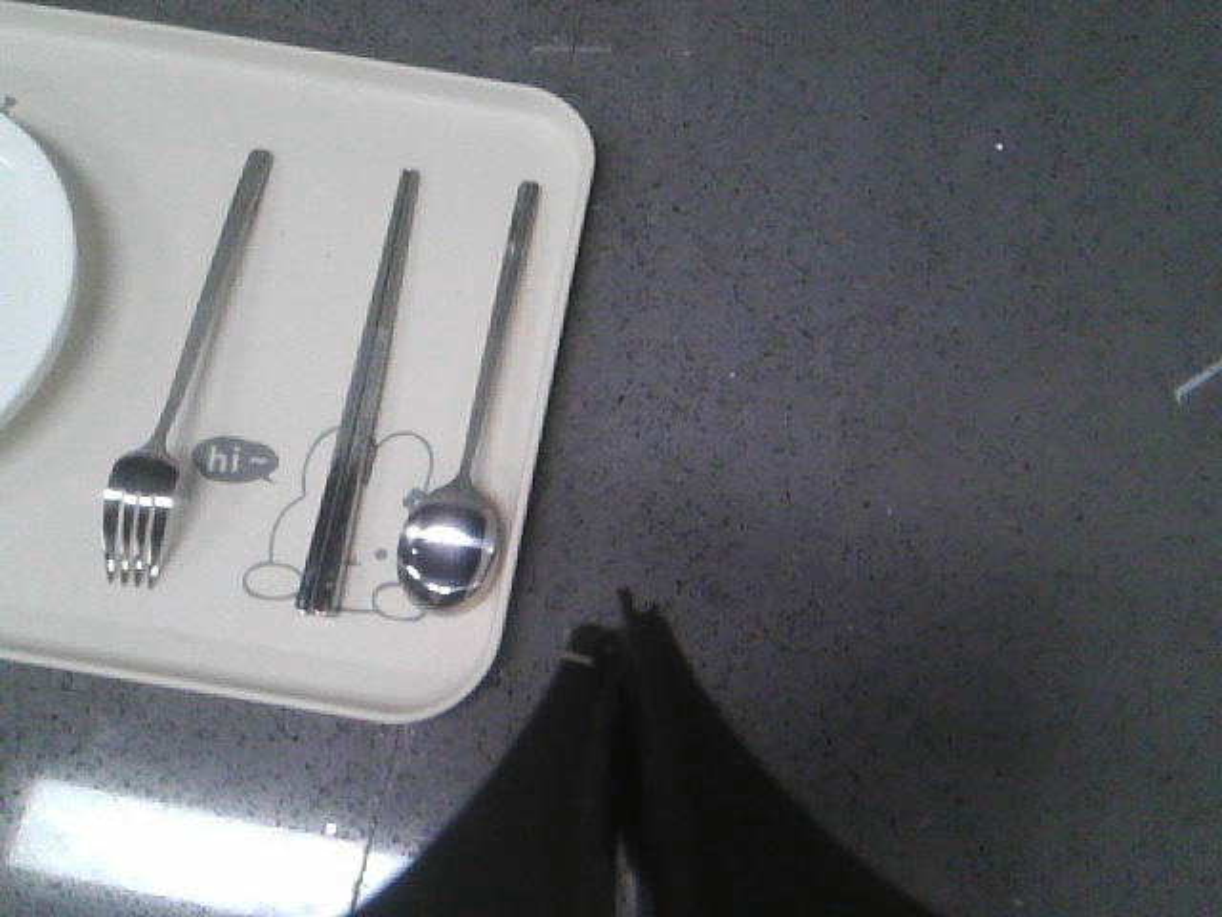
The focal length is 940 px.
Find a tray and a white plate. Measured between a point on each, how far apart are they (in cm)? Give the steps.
Tray: at (146, 115), depth ≈ 39.9 cm
White plate: at (35, 214), depth ≈ 37.1 cm
Offset in the image plane ≈ 5.7 cm
Depth offset = 39.9 − 37.1 = 2.8 cm
Distance = √(offset in the image plane² + depth offset²) = √(5.7² + 2.8²) = 6.4 cm
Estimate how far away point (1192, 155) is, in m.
0.423
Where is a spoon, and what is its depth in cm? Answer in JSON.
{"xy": [451, 533], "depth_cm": 34.0}
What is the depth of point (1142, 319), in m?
0.396
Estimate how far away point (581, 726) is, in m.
0.088
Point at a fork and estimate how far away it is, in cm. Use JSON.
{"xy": [138, 495], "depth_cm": 33.6}
